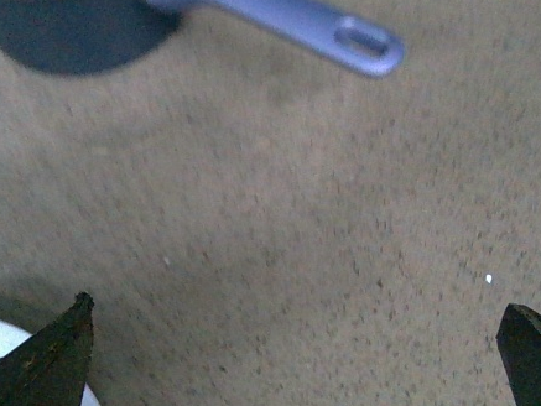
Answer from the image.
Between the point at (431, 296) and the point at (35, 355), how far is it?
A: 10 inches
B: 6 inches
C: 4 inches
A
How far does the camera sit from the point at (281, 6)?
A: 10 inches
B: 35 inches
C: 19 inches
A
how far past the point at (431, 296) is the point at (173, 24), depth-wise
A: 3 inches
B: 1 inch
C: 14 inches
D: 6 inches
A
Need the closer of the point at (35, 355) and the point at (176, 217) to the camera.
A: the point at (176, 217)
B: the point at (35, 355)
B
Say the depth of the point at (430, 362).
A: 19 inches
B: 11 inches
B
